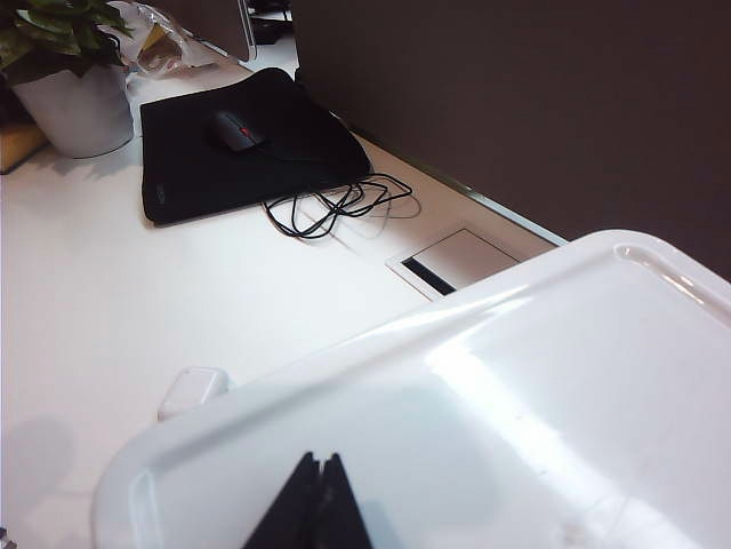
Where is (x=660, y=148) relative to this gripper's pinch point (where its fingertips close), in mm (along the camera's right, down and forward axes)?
(231, -133, 305)

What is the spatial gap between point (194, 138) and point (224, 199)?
0.17 meters

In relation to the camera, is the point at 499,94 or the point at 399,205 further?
the point at 399,205

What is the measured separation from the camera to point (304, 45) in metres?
0.79

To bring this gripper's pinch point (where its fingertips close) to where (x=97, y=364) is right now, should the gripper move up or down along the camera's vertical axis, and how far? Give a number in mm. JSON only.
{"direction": "down", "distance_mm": 46}

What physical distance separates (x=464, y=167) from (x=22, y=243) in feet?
1.77

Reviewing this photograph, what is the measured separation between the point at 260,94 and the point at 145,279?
42.6cm

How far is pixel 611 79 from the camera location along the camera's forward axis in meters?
0.41

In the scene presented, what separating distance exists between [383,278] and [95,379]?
0.28 metres

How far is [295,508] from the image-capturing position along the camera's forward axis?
83 mm

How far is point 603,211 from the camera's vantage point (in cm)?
47.4

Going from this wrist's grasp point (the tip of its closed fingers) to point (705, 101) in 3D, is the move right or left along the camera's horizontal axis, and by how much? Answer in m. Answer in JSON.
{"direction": "right", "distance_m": 0.239}

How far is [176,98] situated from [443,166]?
50.8 centimetres

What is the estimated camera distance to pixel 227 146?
0.73 metres

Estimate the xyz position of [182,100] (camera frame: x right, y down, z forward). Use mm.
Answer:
(-317, -288, 870)

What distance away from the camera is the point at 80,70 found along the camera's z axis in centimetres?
68.3

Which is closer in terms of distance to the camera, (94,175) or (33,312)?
(33,312)

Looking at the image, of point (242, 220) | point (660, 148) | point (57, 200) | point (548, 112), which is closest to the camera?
point (660, 148)

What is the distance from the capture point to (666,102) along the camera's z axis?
1.252 feet

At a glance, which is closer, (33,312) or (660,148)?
(660,148)

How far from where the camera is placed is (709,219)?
39.5 cm

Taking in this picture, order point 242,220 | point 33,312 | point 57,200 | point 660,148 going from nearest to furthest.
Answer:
point 660,148 → point 33,312 → point 242,220 → point 57,200

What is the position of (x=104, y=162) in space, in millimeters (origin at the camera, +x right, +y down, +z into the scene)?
(-398, -163, 776)

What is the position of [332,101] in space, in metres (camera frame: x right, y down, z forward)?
(-0.059, -0.261, 0.793)

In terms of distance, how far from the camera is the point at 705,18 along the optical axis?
0.34 m

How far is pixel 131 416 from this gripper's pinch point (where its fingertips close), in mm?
391

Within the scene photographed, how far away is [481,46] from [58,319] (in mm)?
497
